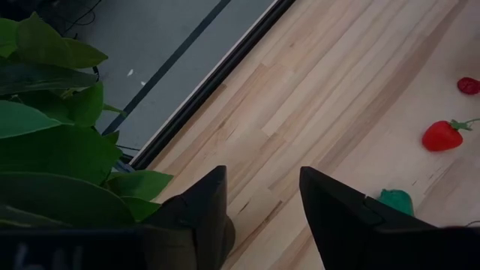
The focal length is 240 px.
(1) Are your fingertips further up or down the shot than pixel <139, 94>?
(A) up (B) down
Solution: (B) down
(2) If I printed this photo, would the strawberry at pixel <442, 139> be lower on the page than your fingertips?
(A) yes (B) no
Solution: (B) no
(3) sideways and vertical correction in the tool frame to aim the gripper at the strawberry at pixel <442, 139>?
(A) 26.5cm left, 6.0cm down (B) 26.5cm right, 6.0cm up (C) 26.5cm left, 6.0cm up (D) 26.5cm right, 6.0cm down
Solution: (D) 26.5cm right, 6.0cm down
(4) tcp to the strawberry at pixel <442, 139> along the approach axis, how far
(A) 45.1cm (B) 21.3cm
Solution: (B) 21.3cm
